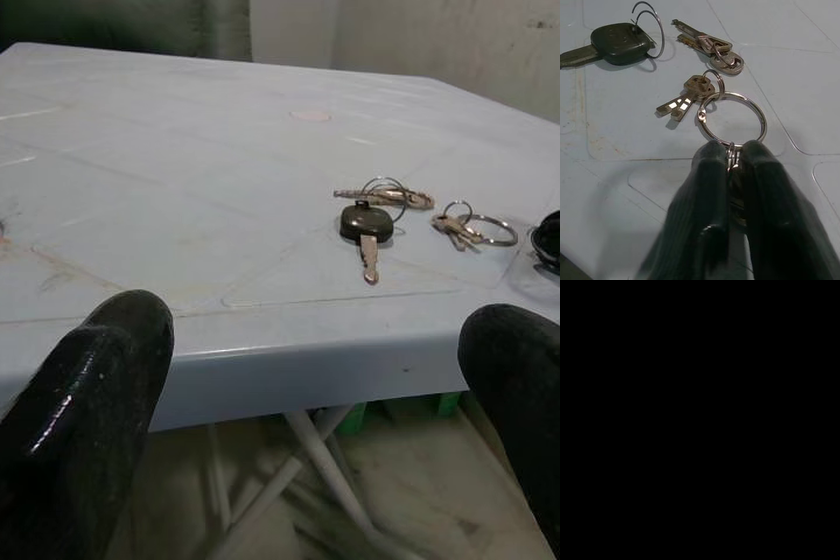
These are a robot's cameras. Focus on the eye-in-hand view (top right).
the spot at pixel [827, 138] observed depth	5.5 inches
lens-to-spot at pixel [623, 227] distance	3.7 inches
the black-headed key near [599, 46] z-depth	5.8 inches
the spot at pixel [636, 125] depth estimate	4.9 inches
